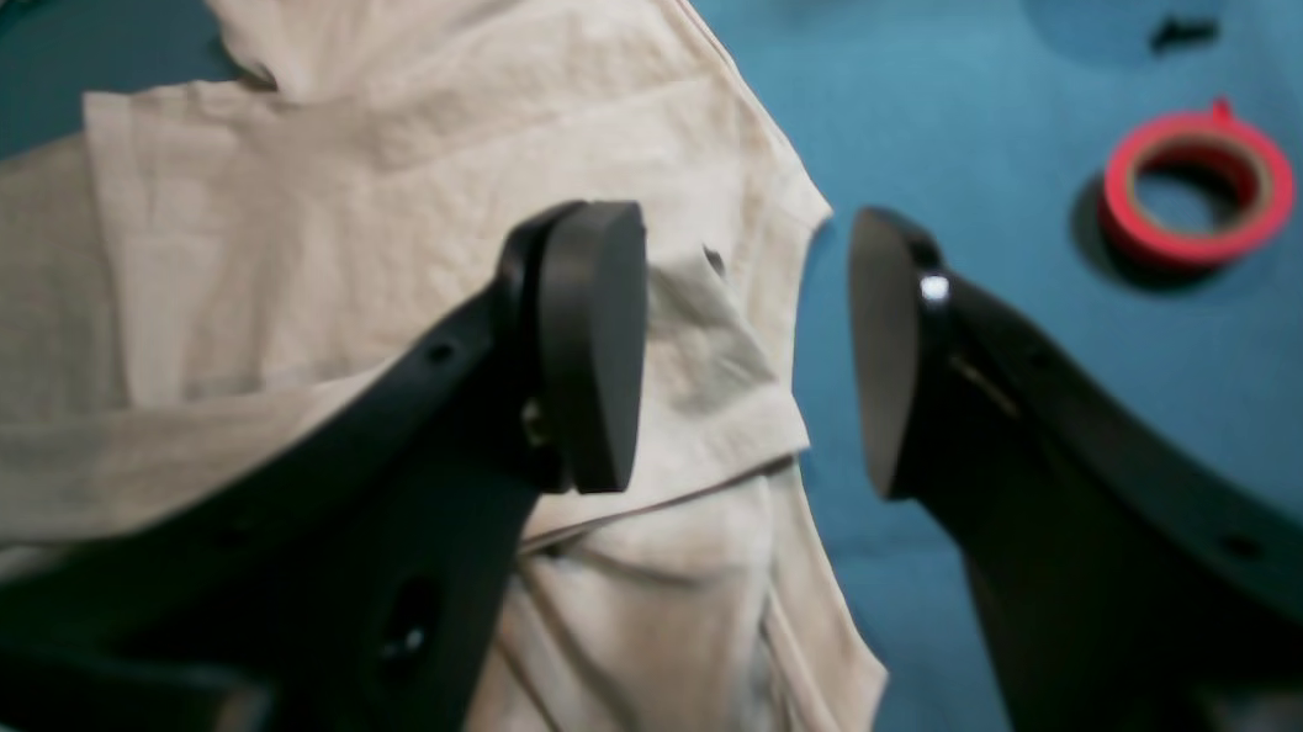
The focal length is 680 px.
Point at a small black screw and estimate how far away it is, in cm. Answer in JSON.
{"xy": [1184, 31], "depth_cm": 23.9}
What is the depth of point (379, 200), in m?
0.296
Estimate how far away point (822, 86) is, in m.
0.265
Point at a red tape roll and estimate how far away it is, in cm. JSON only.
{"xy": [1195, 189], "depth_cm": 21.8}
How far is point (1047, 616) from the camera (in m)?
0.070
